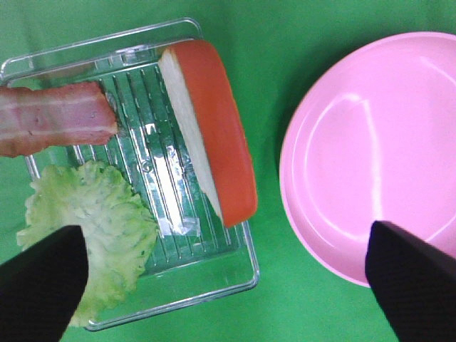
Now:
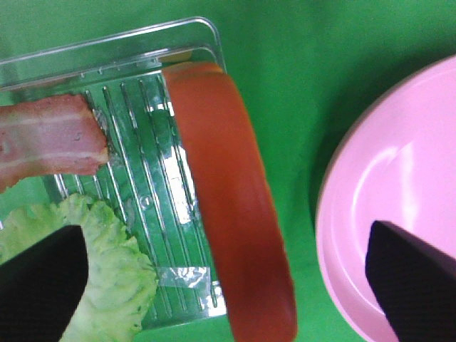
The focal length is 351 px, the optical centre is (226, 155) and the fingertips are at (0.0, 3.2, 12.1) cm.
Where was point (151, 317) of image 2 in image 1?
[152, 264]
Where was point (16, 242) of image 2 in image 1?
[50, 189]
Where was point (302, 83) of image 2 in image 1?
[265, 70]
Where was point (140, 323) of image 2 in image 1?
[143, 265]
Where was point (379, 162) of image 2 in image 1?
[326, 114]
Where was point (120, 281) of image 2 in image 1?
[127, 230]
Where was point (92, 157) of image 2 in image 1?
[105, 130]
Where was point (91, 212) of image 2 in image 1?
[103, 175]
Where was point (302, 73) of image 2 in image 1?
[265, 63]
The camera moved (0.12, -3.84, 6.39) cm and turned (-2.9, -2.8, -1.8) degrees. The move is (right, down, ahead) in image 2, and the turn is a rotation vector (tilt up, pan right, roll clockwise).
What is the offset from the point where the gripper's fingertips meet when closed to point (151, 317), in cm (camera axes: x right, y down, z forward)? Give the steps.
Same point in image 1: (152, 264)
Lens distortion: small
With the camera's turn undone = (152, 264) rotated by (2.9, 2.8, 1.8) degrees = (168, 242)
Parallax in y = 242 - 317 = -75 px
Pixels from centre = 242 - 155 = 87 px
Depth = (focal length · move down - pixels from centre · move ahead) / parallax = (351 · (-3.84) - 87 · 6.39) / (-75) = (-1347.84 - 555.93) / (-75) = -1903.77 / (-75) = 25.4 cm
Right of the camera = (x - centre x) · depth / focal length = (151 - 226) · 25.4 / 351 = -5.4 cm
Down from the camera = (y - centre y) · depth / focal length = (317 - 155) · 25.4 / 351 = 11.7 cm
Offset = (right, down, depth) - fingertips = (-5.4, 11.7, 25.4) - (0.0, 3.2, 12.1) = (-5.4, 8.5, 13.3) cm
Between the fingers? no
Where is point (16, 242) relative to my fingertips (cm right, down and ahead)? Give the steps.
Same point in image 1: (50, 189)
Lens distortion: small
With the camera's turn undone = (50, 189) rotated by (2.9, 2.8, 1.8) degrees = (71, 165)
Parallax in y = 165 - 242 = -77 px
Pixels from centre = 165 - 155 = 10 px
Depth = (focal length · move down - pixels from centre · move ahead) / parallax = (351 · (-3.84) - 10 · 6.39) / (-77) = (-1347.84 - 63.9) / (-77) = -1411.74 / (-77) = 18.3 cm
Right of the camera ≈ -10.8 cm
Down from the camera ≈ 4.5 cm
Offset = (right, down, depth) - fingertips = (-10.8, 4.5, 18.3) - (0.0, 3.2, 12.1) = (-10.8, 1.3, 6.2) cm
Between the fingers? no
